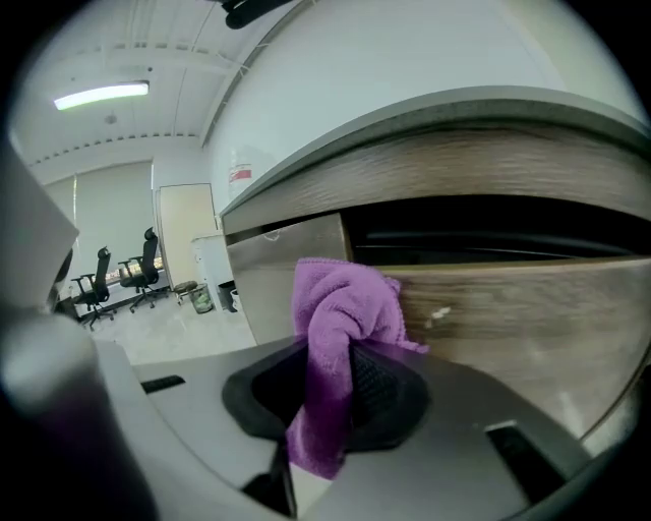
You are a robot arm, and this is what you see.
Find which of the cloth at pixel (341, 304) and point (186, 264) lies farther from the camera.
point (186, 264)

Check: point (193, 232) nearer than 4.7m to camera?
Yes.

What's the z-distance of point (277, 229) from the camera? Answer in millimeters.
220mm from the camera.

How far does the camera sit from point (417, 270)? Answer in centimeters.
Its depth is about 8.3cm.

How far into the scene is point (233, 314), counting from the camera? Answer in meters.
Point (233, 314) sits about 1.310m away.

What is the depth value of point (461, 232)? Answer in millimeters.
It's 97mm away.

